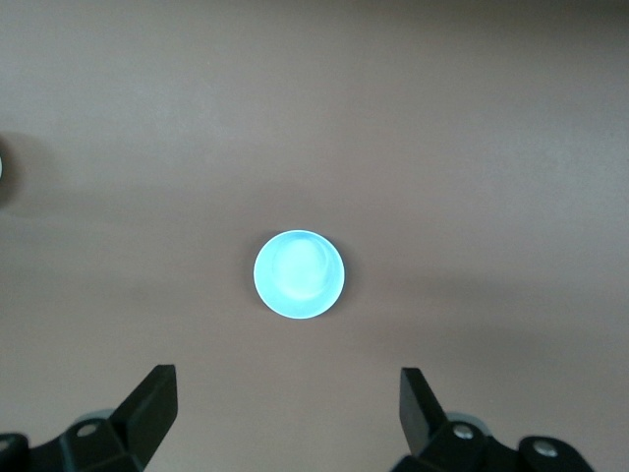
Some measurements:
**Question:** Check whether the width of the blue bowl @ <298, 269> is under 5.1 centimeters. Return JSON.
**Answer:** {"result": false}

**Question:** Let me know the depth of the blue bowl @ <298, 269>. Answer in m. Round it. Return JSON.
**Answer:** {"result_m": 0.54}

